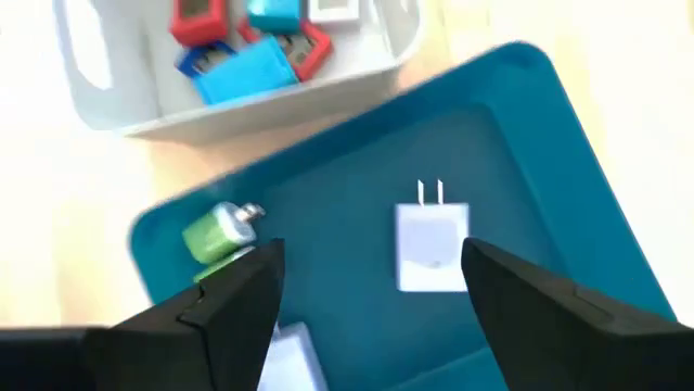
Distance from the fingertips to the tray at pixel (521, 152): 178 mm.
